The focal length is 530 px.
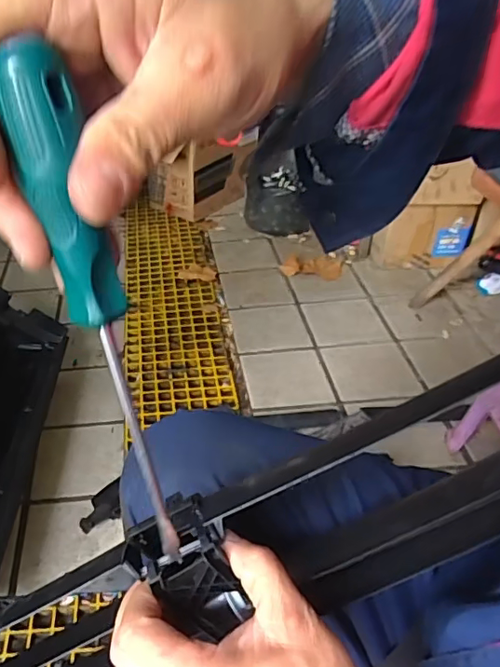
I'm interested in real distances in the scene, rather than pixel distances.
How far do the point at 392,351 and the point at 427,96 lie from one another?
122.8 centimetres

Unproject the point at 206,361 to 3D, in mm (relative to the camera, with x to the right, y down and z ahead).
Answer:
(-128, 84, 1418)

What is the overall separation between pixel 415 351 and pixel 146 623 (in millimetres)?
1329

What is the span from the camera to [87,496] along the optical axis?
1042 millimetres

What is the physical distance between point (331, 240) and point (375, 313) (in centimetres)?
120.0

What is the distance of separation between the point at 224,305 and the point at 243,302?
0.06m

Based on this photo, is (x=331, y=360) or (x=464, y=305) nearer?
(x=331, y=360)

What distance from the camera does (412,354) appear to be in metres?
1.48

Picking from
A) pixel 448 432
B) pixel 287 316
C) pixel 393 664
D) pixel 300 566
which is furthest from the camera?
pixel 287 316

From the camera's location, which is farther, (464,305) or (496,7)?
(464,305)

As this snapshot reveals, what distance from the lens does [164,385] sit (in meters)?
1.33

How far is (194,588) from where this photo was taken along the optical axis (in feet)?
0.94

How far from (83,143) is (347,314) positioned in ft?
4.63

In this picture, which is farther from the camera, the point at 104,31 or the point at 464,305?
the point at 464,305

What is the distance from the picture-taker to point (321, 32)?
0.767ft

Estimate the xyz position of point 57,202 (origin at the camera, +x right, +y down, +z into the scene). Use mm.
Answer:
(-68, -45, 180)

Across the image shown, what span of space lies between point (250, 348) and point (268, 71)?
1.28 metres

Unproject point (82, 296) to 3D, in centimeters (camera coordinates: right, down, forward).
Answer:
(-6.5, -1.3, 19.5)

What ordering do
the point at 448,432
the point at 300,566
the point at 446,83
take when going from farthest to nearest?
the point at 448,432 > the point at 300,566 > the point at 446,83

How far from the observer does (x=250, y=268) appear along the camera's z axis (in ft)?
5.83

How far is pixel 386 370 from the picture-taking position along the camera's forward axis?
1404mm

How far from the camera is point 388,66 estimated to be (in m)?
0.27

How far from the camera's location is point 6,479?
3.307ft
